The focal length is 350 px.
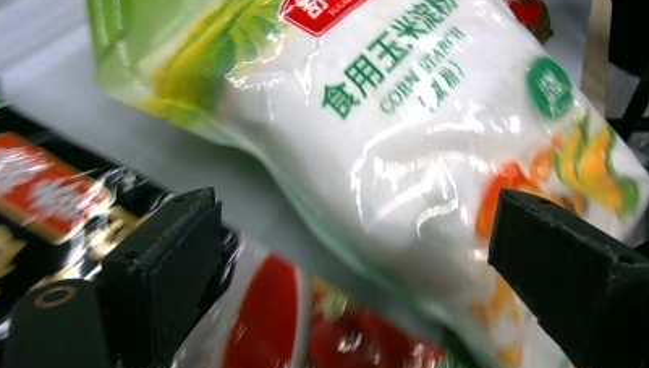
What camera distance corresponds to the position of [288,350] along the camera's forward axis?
0.100 metres

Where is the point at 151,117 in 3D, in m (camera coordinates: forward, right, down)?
(0.147, -0.073, -0.028)

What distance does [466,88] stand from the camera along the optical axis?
4.23 inches

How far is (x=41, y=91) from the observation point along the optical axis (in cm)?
13.9

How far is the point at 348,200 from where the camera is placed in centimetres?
9.5

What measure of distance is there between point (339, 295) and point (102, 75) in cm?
9.5

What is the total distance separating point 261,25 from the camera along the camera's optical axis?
11.1 cm

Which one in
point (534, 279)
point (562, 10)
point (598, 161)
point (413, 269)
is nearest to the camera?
point (534, 279)

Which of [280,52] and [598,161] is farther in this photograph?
[598,161]

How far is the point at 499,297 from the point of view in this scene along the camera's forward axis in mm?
98

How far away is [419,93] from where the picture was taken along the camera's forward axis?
10.3 cm

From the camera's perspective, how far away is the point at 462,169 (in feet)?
0.334

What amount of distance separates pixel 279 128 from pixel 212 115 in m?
0.023

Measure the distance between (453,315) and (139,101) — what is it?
11.3 cm

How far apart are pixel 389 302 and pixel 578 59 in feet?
0.784

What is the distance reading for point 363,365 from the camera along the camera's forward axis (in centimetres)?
10.2

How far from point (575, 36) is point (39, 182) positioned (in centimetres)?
33.7

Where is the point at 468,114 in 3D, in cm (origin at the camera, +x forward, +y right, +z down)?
(10.5, 4.3, -2.1)

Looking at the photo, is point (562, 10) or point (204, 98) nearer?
point (204, 98)

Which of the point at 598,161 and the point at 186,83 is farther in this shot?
the point at 598,161

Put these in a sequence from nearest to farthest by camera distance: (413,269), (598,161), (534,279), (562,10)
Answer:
(534,279) < (413,269) < (598,161) < (562,10)

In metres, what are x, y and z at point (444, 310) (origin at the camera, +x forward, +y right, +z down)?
(0.101, 0.035, 0.036)

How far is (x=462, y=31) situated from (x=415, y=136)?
4.8 centimetres
